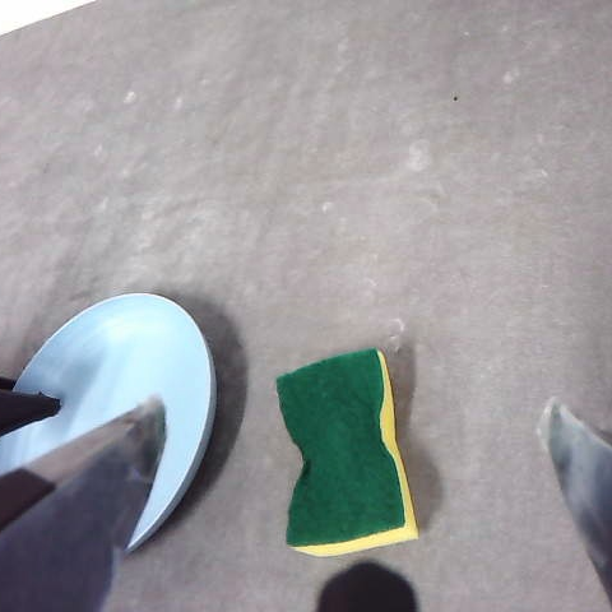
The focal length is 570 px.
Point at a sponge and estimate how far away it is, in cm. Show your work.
Location: (352, 504)
Edges: (320, 362), (355, 551)
Span in pixels = sqrt((355 - 320)**2 + (551 - 362)**2) = 192 px
Real span ~ 10.3 cm
Depth = focal length * real span / span in pixels = 570 * 10.3 / 192 = 30.6 cm
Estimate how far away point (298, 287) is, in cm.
41.1
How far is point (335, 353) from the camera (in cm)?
37.6
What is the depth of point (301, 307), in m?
0.40
